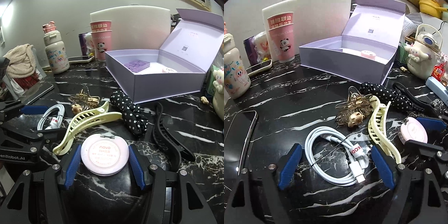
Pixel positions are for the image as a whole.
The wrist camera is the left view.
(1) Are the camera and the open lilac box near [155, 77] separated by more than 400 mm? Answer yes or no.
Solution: No.
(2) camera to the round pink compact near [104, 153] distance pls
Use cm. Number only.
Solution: 11.0
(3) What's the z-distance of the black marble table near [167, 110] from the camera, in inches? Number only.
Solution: 6.9
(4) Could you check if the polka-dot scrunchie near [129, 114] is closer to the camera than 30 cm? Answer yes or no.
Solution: Yes.
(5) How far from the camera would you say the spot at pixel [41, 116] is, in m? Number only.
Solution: 0.188
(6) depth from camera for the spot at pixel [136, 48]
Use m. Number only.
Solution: 0.374
